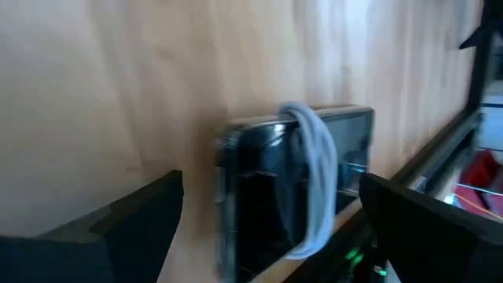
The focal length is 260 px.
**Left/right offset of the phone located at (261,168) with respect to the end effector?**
0.007 m left

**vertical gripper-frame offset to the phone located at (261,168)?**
0.010 m up

